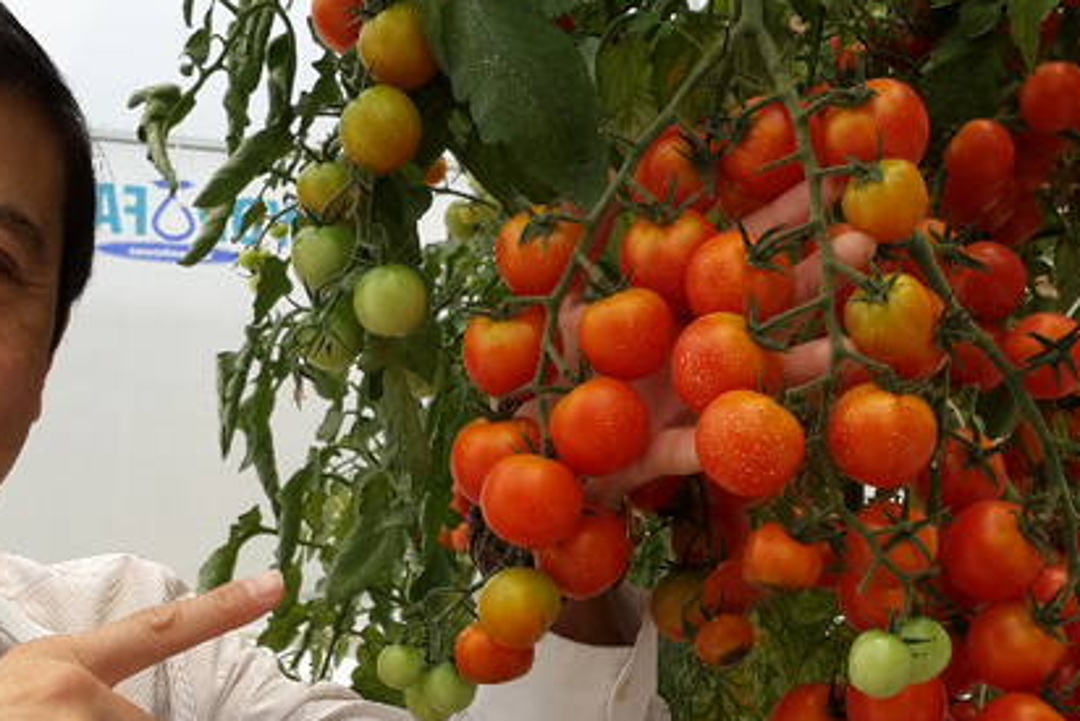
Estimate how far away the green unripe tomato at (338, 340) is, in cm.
52.5
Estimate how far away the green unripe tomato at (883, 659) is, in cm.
45.3
